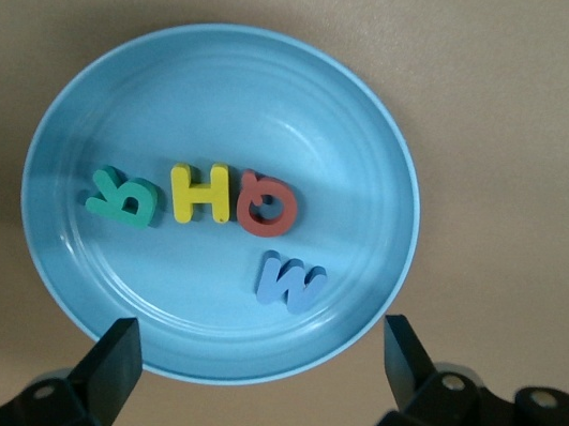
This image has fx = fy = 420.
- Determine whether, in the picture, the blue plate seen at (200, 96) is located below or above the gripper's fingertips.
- In the picture, the blue plate seen at (200, 96) is above the gripper's fingertips.
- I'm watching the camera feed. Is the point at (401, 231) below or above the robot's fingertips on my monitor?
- The point at (401, 231) appears above the robot's fingertips in the 2D image.
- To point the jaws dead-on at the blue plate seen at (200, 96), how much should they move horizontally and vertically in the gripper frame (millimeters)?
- The gripper is lined up with the blue plate once it moves 34 mm left and 91 mm up.
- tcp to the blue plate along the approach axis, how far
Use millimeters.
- The forward distance from the fingertips along the gripper's pointing direction to the blue plate is 56 mm.
